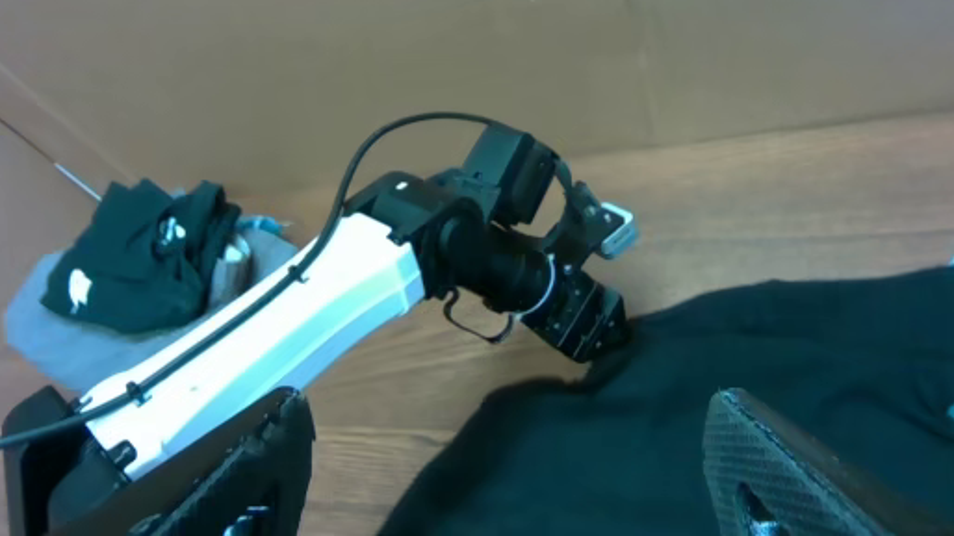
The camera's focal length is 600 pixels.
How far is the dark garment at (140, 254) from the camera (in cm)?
68.5
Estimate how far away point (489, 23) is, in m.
0.67
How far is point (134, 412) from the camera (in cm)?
28.9
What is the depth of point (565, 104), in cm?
74.8
